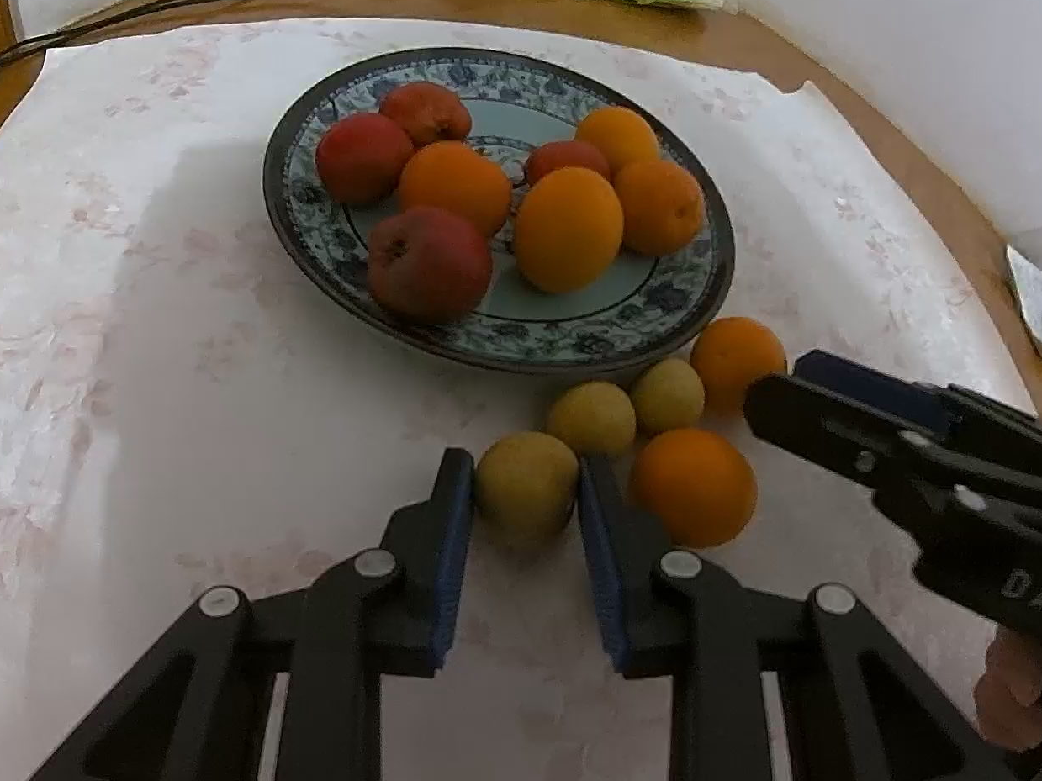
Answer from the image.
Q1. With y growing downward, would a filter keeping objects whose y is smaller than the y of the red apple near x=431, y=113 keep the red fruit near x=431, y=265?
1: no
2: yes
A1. 1

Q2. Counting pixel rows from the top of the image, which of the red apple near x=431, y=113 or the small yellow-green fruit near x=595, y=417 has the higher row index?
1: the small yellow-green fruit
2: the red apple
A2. 1

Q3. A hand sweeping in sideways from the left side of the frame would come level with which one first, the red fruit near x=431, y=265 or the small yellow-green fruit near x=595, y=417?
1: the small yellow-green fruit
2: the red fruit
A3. 2

